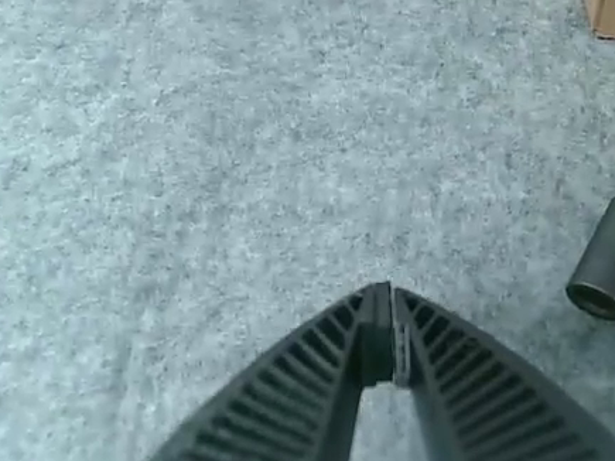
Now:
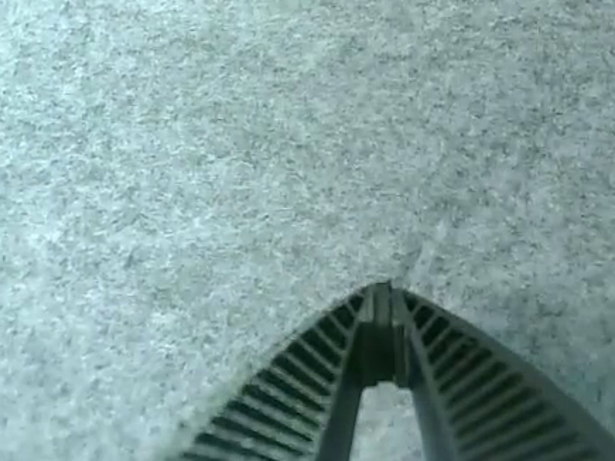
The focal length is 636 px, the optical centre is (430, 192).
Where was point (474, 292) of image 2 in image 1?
[192, 366]
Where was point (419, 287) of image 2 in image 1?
[135, 386]
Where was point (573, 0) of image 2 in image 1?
[227, 54]
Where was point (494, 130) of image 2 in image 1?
[177, 203]
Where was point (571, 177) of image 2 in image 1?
[262, 220]
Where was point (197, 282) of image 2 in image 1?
out of view
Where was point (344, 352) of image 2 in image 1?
on the gripper
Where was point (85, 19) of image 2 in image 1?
out of view
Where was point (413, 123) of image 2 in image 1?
[95, 224]
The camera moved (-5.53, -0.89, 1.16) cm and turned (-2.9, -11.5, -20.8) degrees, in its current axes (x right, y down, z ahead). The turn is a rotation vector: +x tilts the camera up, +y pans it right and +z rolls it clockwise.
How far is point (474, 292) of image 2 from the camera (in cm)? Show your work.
Match in image 1: (192, 366)
Lens distortion: small
With the camera's turn undone = (192, 366) rotated by (2.9, 11.5, 20.8) degrees = (291, 256)
Parallax in x = 291 - 474 = -183 px
Pixels from centre = 291 - 430 = -139 px
Depth = (focal length · move right - pixels from centre · move ahead) / parallax = (636 · (-5.53) - (-139) · 1.16) / (-183) = (-3517.08 - (-161.24)) / (-183) = -3355.84 / (-183) = 18.3 cm
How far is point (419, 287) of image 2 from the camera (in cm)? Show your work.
Match in image 1: (135, 386)
Lens distortion: small
With the camera's turn undone = (135, 386) rotated by (2.9, 11.5, 20.8) degrees = (240, 254)
Parallax in x = 240 - 419 = -179 px
Pixels from centre = 240 - 430 = -190 px
Depth = (focal length · move right - pixels from centre · move ahead) / parallax = (636 · (-5.53) - (-190) · 1.16) / (-179) = (-3517.08 - (-220.4)) / (-179) = -3296.68 / (-179) = 18.4 cm
